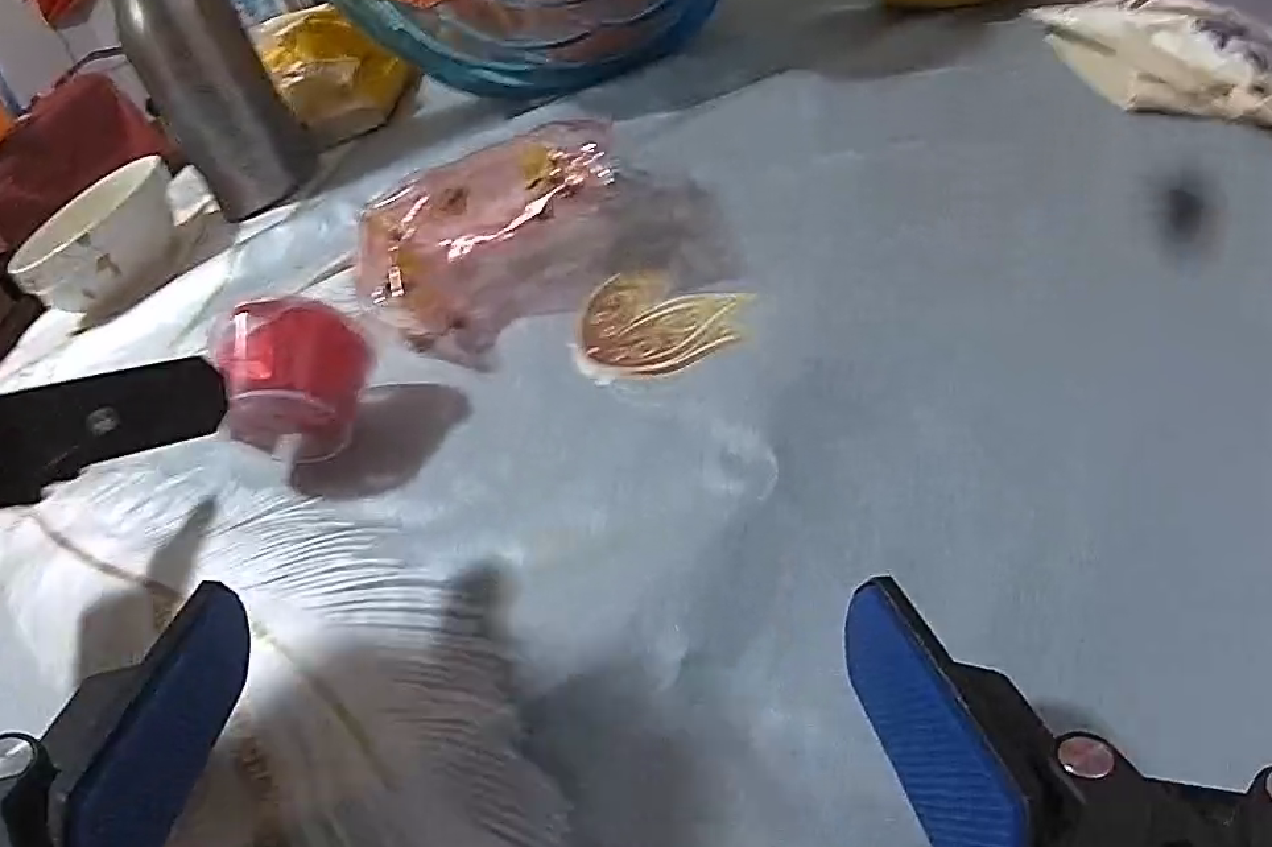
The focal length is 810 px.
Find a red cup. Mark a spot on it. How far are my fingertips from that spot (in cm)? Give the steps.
Where the fingertips would meet: pixel (559, 591), depth ≈ 12.9 cm
Red cup: pixel (297, 376), depth ≈ 22.5 cm
Forward = object depth − fingertip depth = 22.5 − 12.9 = 9.6 cm
Right of the fingertips ≈ -7.4 cm
Down from the fingertips ≈ -3.4 cm
Distance = √(forward² + right² + down²) = √(9.6² + (-7.4)² + (-3.4)²) = 12.6 cm
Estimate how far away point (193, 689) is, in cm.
9.8
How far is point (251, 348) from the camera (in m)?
0.224
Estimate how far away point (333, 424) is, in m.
0.233
